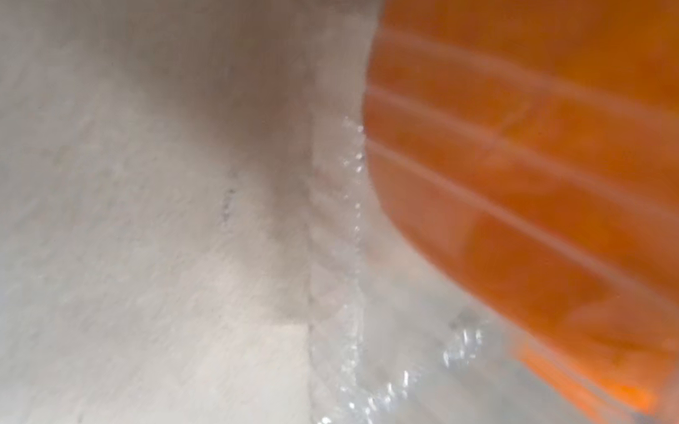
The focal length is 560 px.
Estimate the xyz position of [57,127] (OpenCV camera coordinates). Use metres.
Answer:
(-0.033, -0.009, 0.061)

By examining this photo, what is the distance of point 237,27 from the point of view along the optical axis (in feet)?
0.246

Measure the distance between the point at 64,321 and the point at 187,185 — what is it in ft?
0.086

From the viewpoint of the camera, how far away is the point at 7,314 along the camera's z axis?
6.8 centimetres

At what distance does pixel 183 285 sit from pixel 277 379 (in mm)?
58

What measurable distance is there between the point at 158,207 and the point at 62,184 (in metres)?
0.017

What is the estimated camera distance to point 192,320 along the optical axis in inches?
3.99

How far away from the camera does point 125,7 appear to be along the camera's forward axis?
0.061m

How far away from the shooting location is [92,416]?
91mm

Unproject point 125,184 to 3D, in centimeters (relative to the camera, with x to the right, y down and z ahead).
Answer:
(-3.0, -0.4, 7.3)

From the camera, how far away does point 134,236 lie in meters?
0.079

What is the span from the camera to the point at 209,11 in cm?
7.0

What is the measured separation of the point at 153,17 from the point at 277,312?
7.4 cm

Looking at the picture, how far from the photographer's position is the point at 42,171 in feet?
0.203

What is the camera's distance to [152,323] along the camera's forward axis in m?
0.092

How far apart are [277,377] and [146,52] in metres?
0.097

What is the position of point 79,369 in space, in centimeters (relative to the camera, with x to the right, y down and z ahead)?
(-4.3, 2.4, 8.3)
